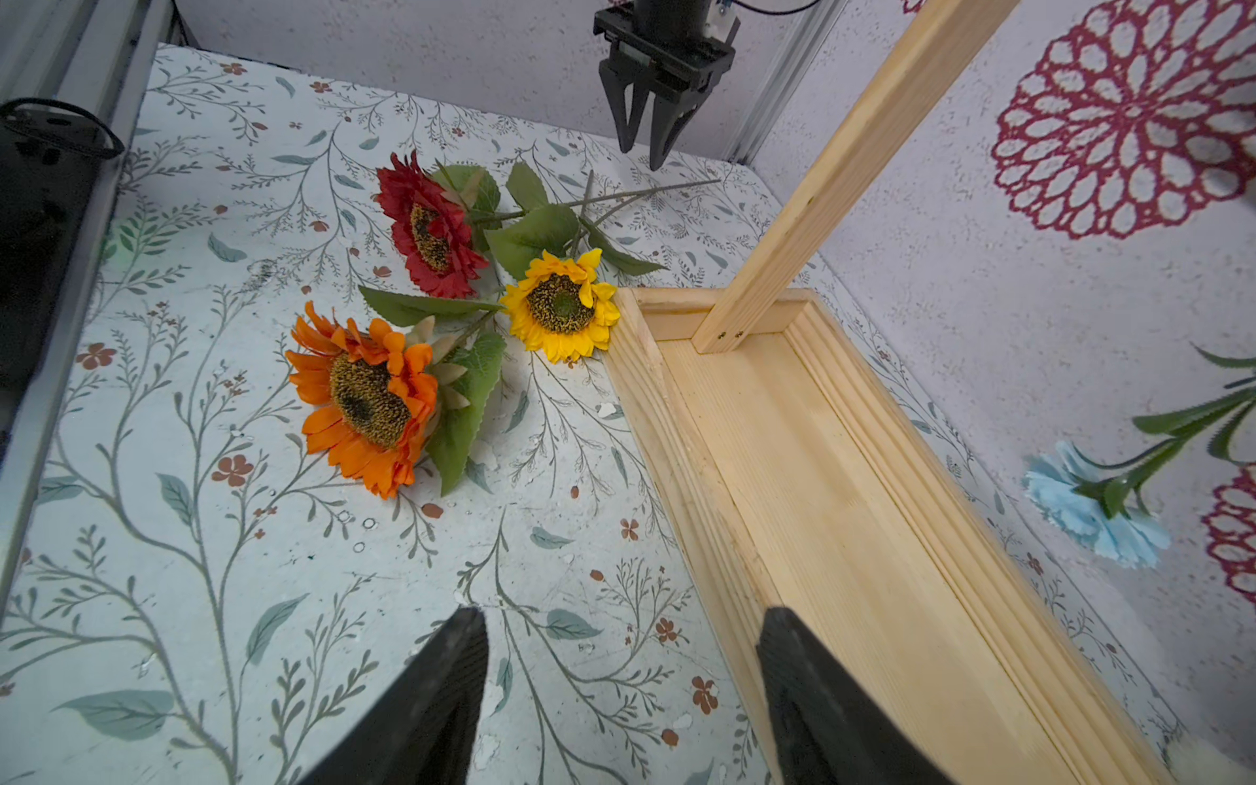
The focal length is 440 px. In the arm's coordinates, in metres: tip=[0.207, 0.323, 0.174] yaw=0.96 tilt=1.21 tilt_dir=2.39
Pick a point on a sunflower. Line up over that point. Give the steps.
Sunflower: pixel (564, 312)
Spot straight below the gripper: (504, 724)
Error right in the image ≈ -0.004 m
Error up in the image ≈ 0.235 m
Image right, in the arm's axes = (cos(yaw), sin(yaw)) = (cos(0.96), sin(0.96)) = (0.574, 0.819)
Image up, in the arm's axes = (-sin(yaw), cos(yaw)) = (-0.819, 0.574)
Move = error right × image right + error up × image up = -0.004 × (0.574, 0.819) + 0.235 × (-0.819, 0.574) = (-0.195, 0.132) m
New position = tip + move = (0.207, 0.323) + (-0.195, 0.132) = (0.012, 0.455) m
Distance to move = √((-0.195)² + 0.132²) = 0.235 m
Already lined up (within 0.02 m)? 0.235 ≥ 0.02, so no
